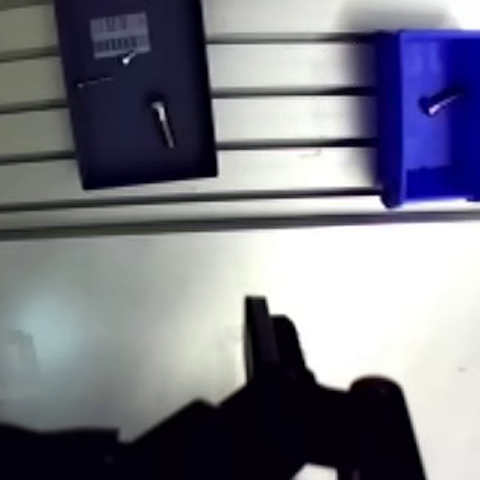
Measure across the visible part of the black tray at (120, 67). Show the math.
Actual size ~ 12.6 cm
Edges: (64, 74), (204, 59)
Size in the image = sqrt((204 - 64)**2 + (74 - 59)**2) = 141 px
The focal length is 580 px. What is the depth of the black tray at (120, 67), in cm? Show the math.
Distance from the camera = focal length * actual size / size in the image = 580 * 12.6 / 141 = 51.8 cm
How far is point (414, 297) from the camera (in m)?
0.59
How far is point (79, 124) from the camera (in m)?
0.51
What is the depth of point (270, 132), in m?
0.53
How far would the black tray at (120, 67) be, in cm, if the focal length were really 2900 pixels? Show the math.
Distance from the camera = focal length * actual size / size in the image = 2900 * 12.6 / 141 = 259.1 cm
